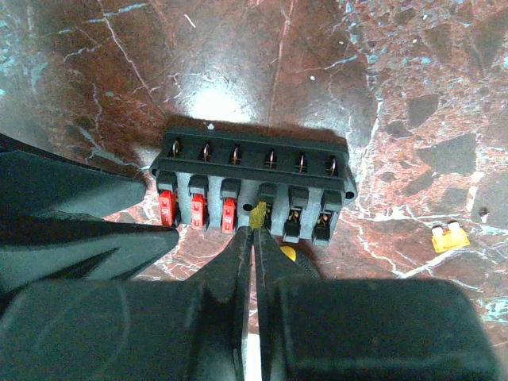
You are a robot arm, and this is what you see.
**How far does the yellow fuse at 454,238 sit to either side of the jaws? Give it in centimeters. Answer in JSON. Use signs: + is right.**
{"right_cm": 12.4}

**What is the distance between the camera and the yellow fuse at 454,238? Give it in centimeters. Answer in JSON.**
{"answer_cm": 18.4}

